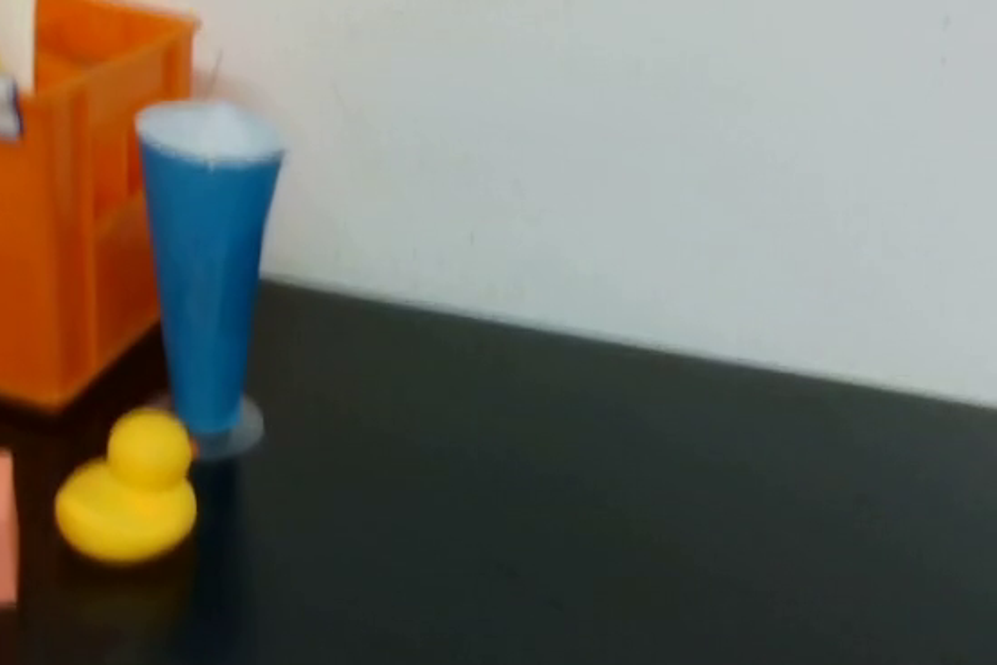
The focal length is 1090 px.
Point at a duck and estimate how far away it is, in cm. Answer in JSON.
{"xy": [125, 505], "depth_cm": 39.1}
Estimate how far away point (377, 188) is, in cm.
57.0
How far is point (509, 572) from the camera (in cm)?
42.7
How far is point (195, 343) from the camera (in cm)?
43.0
